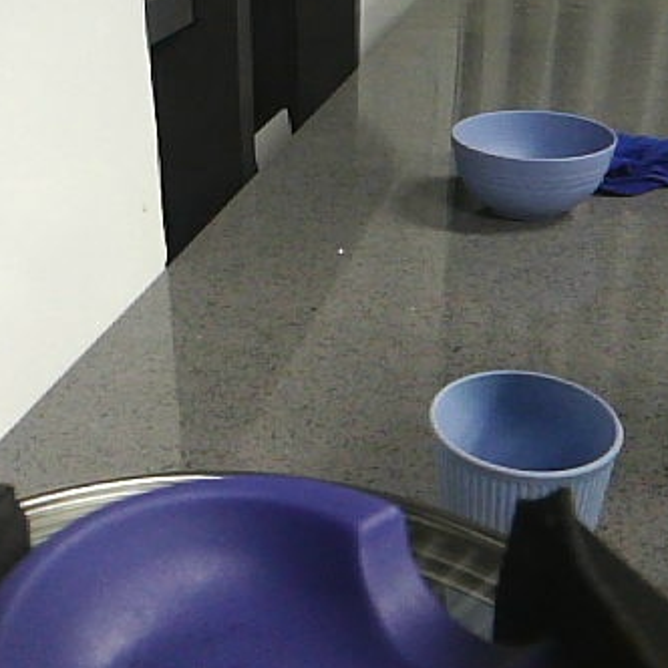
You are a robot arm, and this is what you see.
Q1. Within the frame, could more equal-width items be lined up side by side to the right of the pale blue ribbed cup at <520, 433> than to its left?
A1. no

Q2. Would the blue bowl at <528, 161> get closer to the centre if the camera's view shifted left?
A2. no

